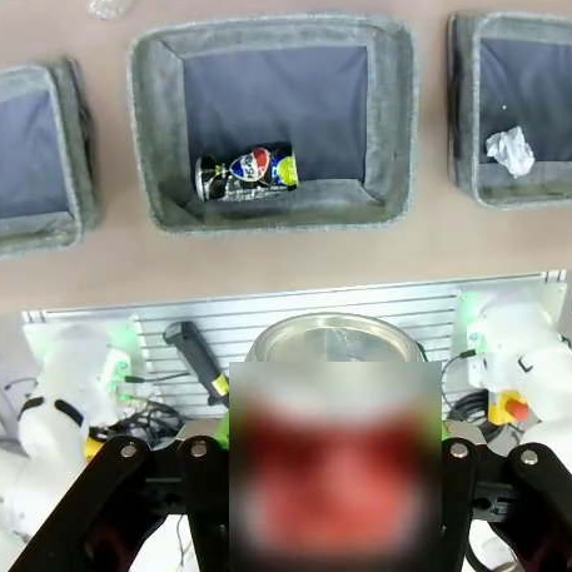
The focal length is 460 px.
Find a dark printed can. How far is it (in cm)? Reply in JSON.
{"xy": [265, 172], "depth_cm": 48.0}
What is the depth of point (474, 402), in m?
0.921
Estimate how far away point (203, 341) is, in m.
0.804
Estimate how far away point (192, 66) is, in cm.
45.6
